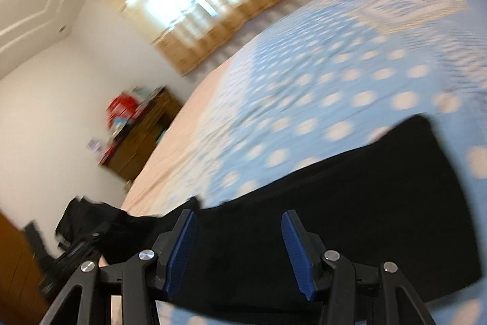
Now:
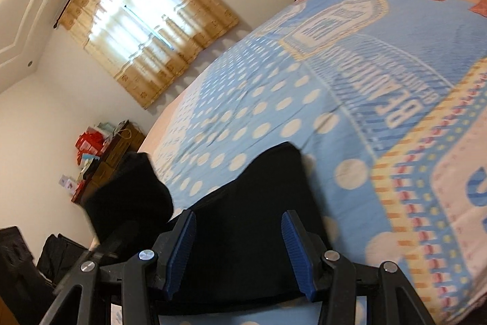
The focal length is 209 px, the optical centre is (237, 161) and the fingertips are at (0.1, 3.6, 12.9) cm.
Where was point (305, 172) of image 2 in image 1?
[443, 151]
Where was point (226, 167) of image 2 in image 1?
[321, 136]
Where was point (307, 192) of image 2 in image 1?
[450, 174]
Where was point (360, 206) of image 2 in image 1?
out of view
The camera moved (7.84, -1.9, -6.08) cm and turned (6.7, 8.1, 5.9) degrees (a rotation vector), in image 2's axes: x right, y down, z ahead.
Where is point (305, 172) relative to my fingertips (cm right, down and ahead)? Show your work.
Same point in image 1: (443, 151)
Lens distortion: too large to triangulate
Depth by eye ≈ 18.0 cm
Right of the camera ≈ 6.1 cm
Down from the camera ≈ 1.0 cm
Offset = (right, down, depth) - fingertips = (6.1, 1.0, 18.0) - (0.1, 3.6, 12.9) = (6.0, -2.6, 5.1) cm
Would the fingertips close on that exact spot? no
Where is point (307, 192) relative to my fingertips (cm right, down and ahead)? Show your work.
Same point in image 1: (450, 174)
Lens distortion: too large to triangulate
Depth by eye ≈ 16.6 cm
Right of the camera ≈ 5.9 cm
Down from the camera ≈ 2.6 cm
Offset = (right, down, depth) - fingertips = (5.9, 2.6, 16.6) - (0.1, 3.6, 12.9) = (5.8, -1.0, 3.7) cm
Would the fingertips close on that exact spot? no
